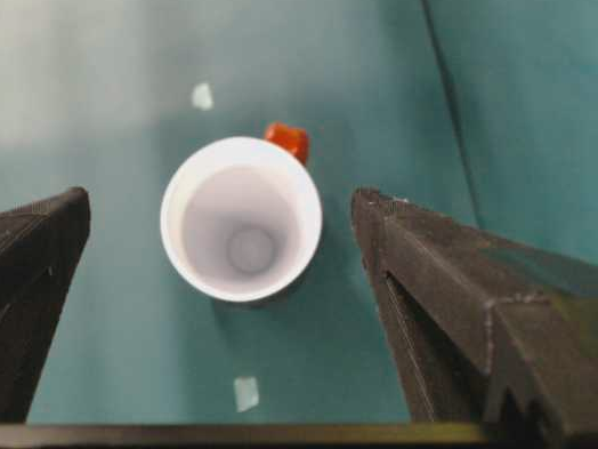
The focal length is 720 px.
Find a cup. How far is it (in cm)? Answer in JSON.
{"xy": [243, 219], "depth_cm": 41.3}
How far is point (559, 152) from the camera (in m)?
0.437
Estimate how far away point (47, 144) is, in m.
0.459
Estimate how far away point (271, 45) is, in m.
0.465
